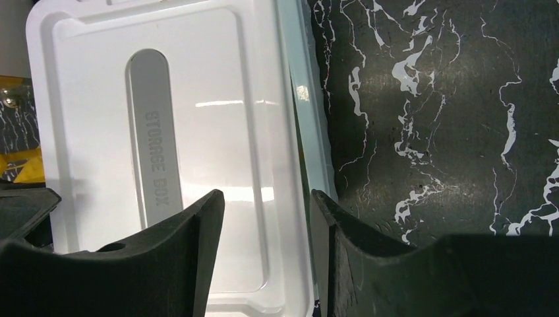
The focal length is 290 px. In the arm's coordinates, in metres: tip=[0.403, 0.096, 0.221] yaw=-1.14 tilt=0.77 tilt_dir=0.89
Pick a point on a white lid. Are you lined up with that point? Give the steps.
White lid: pixel (218, 135)
Going straight down, the gripper lands at: (298, 173)
Gap right in the picture ~ -0.058 m
Gap up in the picture ~ 0.024 m
Picture right, in the arm's axes = (cos(yaw), sin(yaw)) = (cos(-1.14), sin(-1.14)) = (0.418, -0.909)
Picture up, in the arm's axes = (-sin(yaw), cos(yaw)) = (0.909, 0.418)
Move = gap right * picture right + gap up * picture up = -0.058 * (0.418, -0.909) + 0.024 * (0.909, 0.418) = (-0.002, 0.063) m
Goal = tip + move = (0.403, 0.096) + (-0.002, 0.063) = (0.401, 0.159) m
Length of the move = sqrt((-0.002)**2 + 0.063**2) = 0.063 m
Lined up (within 0.02 m)? 0.063 >= 0.02, so no
